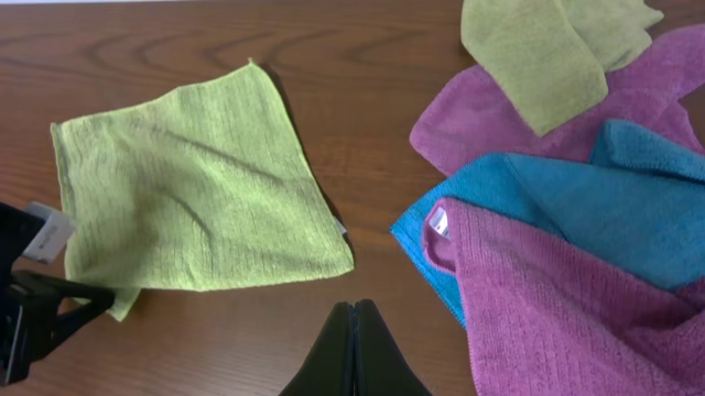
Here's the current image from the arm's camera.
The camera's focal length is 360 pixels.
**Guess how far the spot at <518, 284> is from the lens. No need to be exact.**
278 mm

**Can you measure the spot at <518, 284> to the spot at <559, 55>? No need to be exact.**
223 mm

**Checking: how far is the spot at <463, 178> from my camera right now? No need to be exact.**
339 mm

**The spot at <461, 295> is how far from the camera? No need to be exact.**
311 mm

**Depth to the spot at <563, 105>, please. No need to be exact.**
329 mm

